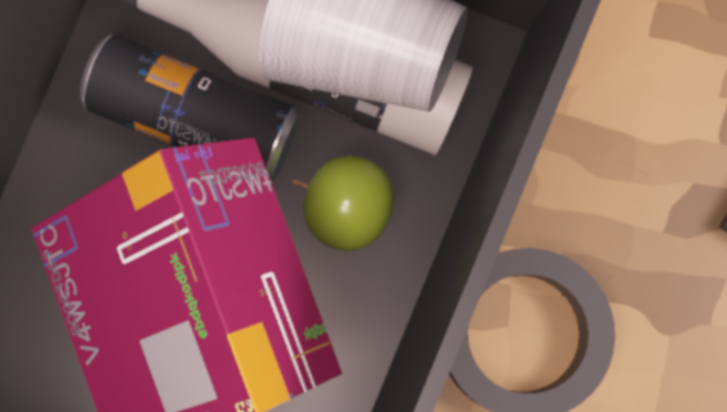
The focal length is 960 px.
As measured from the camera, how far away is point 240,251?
0.46 m

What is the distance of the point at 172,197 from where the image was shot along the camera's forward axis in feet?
1.46

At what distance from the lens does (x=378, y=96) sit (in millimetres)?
530

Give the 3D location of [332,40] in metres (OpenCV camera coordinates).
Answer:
(-0.017, -0.087, 0.511)

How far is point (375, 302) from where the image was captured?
63.2cm

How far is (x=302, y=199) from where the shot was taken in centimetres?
63.9

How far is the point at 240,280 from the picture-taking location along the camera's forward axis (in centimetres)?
45.6

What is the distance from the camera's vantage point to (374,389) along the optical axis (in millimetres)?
625

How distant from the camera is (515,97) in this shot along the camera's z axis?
0.55 m

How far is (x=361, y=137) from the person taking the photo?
646mm
